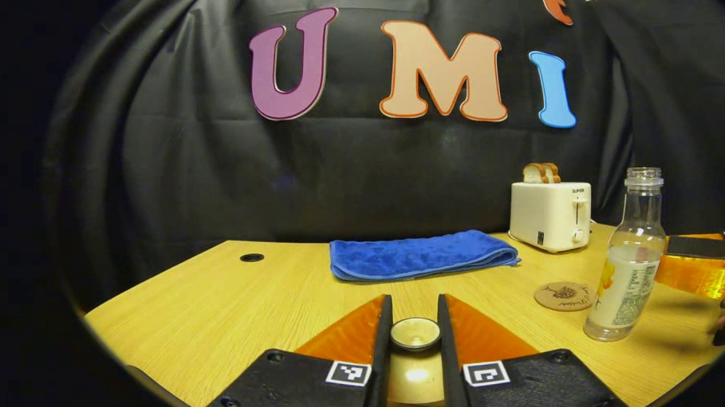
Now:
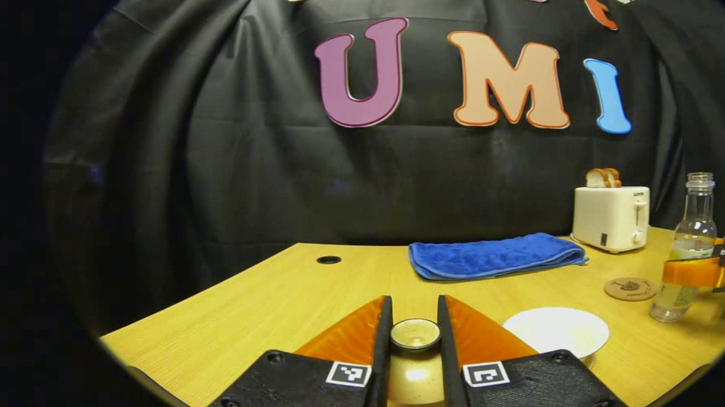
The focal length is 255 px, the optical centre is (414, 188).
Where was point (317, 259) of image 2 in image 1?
[241, 257]
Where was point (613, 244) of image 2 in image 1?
[551, 243]
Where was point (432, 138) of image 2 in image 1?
[358, 131]
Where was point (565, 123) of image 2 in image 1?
[502, 116]
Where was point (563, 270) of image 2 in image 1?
[491, 272]
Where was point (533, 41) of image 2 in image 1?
[474, 31]
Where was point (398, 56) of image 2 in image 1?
[324, 46]
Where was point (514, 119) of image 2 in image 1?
[445, 110]
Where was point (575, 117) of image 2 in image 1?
[514, 110]
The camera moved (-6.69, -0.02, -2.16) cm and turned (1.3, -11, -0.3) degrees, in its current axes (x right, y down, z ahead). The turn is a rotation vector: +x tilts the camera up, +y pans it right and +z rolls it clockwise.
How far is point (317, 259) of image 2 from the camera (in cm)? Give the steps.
Match in image 1: (241, 257)
Lens distortion: too large to triangulate
Depth: about 50.9 cm
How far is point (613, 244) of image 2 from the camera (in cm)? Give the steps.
Match in image 1: (551, 243)
Lens distortion: too large to triangulate
Depth: about 41.4 cm
